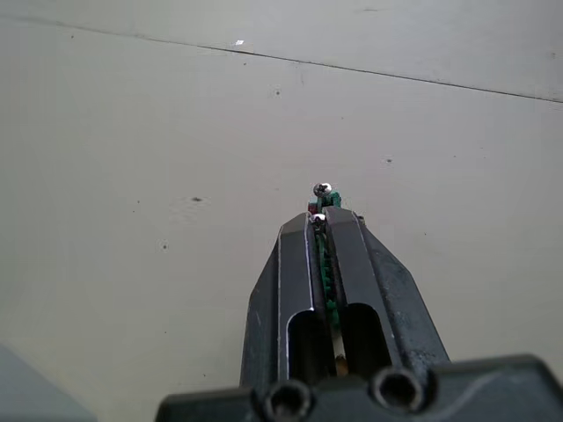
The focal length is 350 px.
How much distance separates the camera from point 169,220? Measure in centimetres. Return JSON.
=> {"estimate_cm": 13.3}
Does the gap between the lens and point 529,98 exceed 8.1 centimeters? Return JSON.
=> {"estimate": true}
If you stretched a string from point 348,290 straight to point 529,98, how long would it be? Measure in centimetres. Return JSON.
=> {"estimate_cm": 14.9}
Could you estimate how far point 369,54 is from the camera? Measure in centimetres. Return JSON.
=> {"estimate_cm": 17.8}
